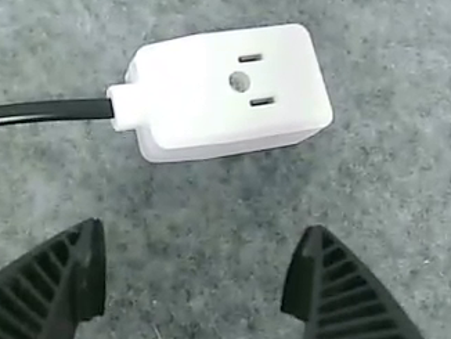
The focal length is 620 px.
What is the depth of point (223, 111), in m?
0.158
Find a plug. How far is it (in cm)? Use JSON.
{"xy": [199, 97], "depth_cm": 15.7}
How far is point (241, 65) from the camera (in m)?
0.161
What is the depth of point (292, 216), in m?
0.175
